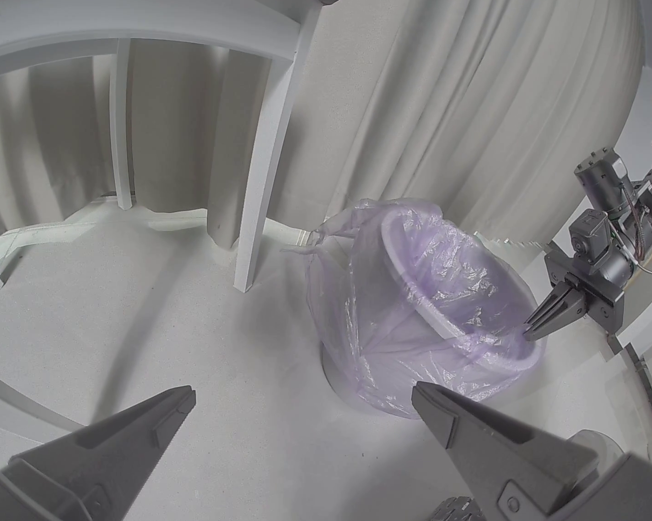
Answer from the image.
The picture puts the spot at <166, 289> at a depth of 35.3 cm.
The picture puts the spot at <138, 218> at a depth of 44.4 cm.
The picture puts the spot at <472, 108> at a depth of 52.5 cm.
